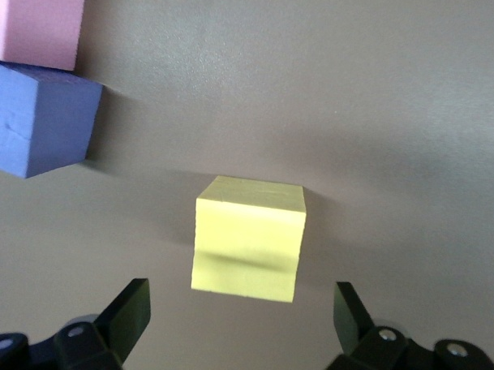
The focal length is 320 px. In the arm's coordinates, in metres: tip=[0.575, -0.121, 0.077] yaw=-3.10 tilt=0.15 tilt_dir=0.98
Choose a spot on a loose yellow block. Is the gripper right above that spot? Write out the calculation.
Loose yellow block: pixel (249, 238)
Spot straight below the gripper: (248, 273)
Gap right in the picture ≈ 0.002 m
Gap up in the picture ≈ 0.023 m
Picture right, in the arm's axes = (cos(yaw), sin(yaw)) = (cos(-3.10), sin(-3.10)) = (-0.999, -0.042)
Picture up, in the arm's axes = (-sin(yaw), cos(yaw)) = (0.042, -0.999)
Move = gap right × picture right + gap up × picture up = 0.002 × (-0.999, -0.042) + 0.023 × (0.042, -0.999) = (-0.001, -0.023) m
Target = tip + move = (0.575, -0.121) + (-0.001, -0.023) = (0.574, -0.144) m
Distance to move = √((-0.001)² + (-0.023)²) = 0.023 m
Lined up (within 0.02 m)? 0.023 ≥ 0.02, so no
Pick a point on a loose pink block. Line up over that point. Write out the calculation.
Loose pink block: pixel (40, 21)
Spot straight below the gripper: (248, 273)
Gap right in the picture ≈ -0.125 m
Gap up in the picture ≈ 0.152 m
Picture right, in the arm's axes = (cos(yaw), sin(yaw)) = (cos(-3.10), sin(-3.10)) = (-0.999, -0.042)
Picture up, in the arm's axes = (-sin(yaw), cos(yaw)) = (0.042, -0.999)
Move = gap right × picture right + gap up × picture up = -0.125 × (-0.999, -0.042) + 0.152 × (0.042, -0.999) = (0.131, -0.147) m
Target = tip + move = (0.575, -0.121) + (0.131, -0.147) = (0.706, -0.268) m
Distance to move = √(0.131² + (-0.147)²) = 0.197 m
Lined up before the move (within 0.02 m)? 0.197 ≥ 0.02, so no
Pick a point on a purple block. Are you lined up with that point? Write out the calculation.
Purple block: pixel (44, 118)
Spot straight below the gripper: (248, 273)
Gap right in the picture ≈ -0.121 m
Gap up in the picture ≈ 0.095 m
Picture right, in the arm's axes = (cos(yaw), sin(yaw)) = (cos(-3.10), sin(-3.10)) = (-0.999, -0.042)
Picture up, in the arm's axes = (-sin(yaw), cos(yaw)) = (0.042, -0.999)
Move = gap right × picture right + gap up × picture up = -0.121 × (-0.999, -0.042) + 0.095 × (0.042, -0.999) = (0.125, -0.090) m
Target = tip + move = (0.575, -0.121) + (0.125, -0.090) = (0.700, -0.211) m
Distance to move = √(0.125² + (-0.090)²) = 0.154 m
Lined up (within 0.02 m)? 0.154 ≥ 0.02, so no
